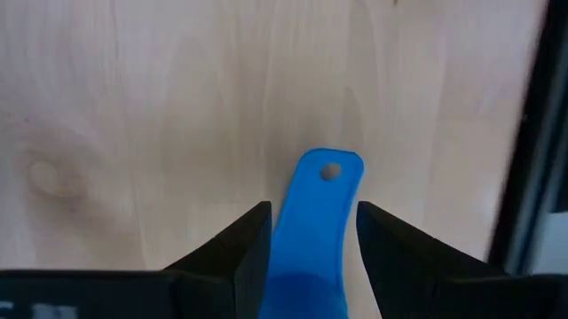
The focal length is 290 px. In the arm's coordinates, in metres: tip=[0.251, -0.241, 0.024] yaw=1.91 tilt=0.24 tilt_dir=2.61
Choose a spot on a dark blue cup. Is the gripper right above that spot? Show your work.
Dark blue cup: pixel (315, 229)
Going straight down, the gripper lands at: (298, 192)
Gap right in the picture ≈ 0.009 m
Gap up in the picture ≈ -0.020 m
Picture right, in the arm's axes = (cos(yaw), sin(yaw)) = (cos(1.91), sin(1.91)) = (-0.333, 0.943)
Picture up, in the arm's axes = (-sin(yaw), cos(yaw)) = (-0.943, -0.333)
Move = gap right × picture right + gap up × picture up = 0.009 × (-0.333, 0.943) + (-0.020) × (-0.943, -0.333) = (0.016, 0.015) m
New position = tip + move = (0.251, -0.241) + (0.016, 0.015) = (0.267, -0.226) m
Length of the move = √(0.016² + 0.015²) = 0.022 m
Lined up (within 0.02 m)? 0.022 ≥ 0.02, so no
